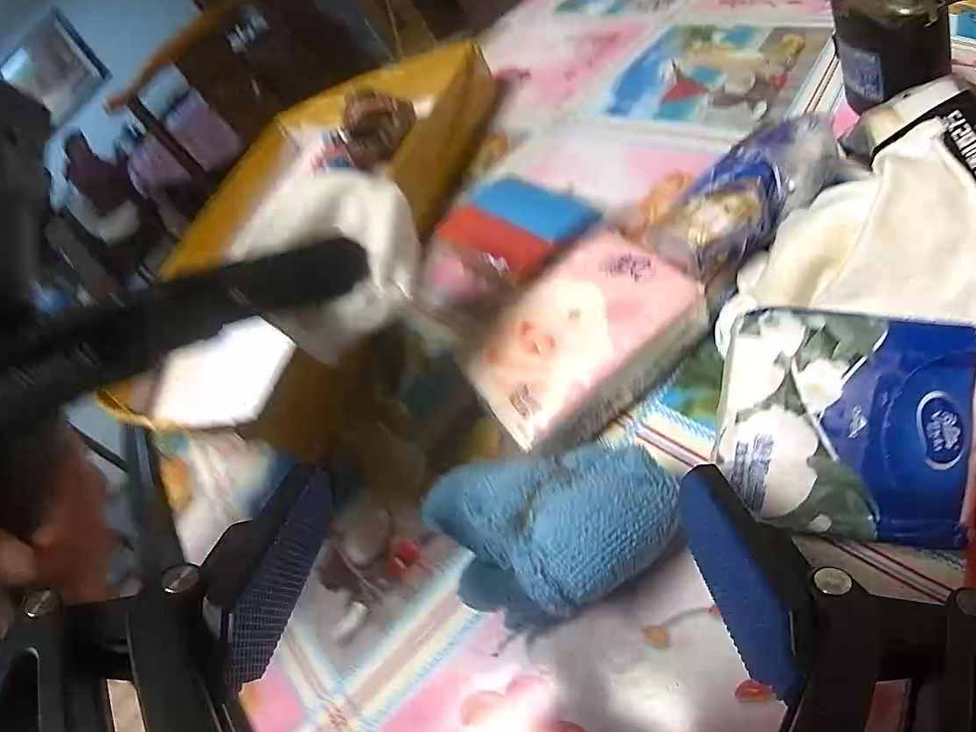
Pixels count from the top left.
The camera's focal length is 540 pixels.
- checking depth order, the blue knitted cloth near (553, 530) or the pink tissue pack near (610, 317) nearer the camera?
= blue knitted cloth
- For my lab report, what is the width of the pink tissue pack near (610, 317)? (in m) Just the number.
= 0.076
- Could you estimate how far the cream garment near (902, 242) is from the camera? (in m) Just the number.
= 0.116
